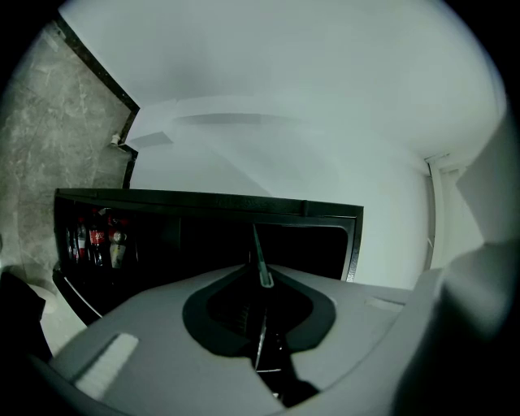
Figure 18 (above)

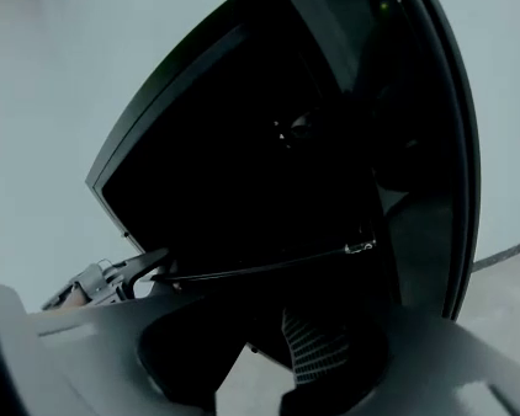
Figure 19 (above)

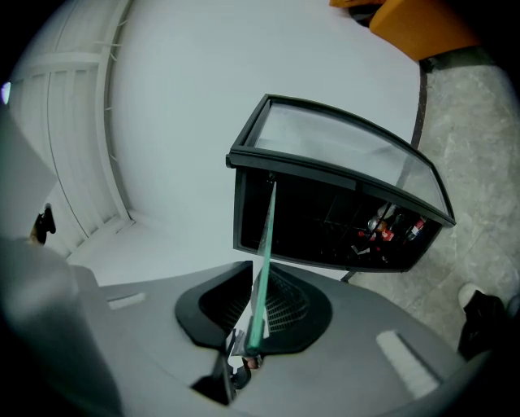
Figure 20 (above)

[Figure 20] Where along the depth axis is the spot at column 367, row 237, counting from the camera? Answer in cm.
52.1 cm
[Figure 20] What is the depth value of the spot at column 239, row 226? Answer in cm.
42.1 cm
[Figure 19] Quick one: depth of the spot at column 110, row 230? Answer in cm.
71.3 cm
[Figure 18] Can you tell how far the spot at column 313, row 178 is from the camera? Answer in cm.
55.1 cm
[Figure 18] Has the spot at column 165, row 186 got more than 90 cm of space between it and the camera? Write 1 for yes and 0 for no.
0
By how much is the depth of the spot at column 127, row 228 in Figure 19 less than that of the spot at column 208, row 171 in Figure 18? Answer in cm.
25.7 cm
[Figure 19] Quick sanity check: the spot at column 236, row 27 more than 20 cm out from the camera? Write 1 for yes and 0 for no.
0
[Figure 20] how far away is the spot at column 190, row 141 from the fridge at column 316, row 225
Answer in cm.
90.8 cm
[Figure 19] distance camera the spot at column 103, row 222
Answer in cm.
69.9 cm
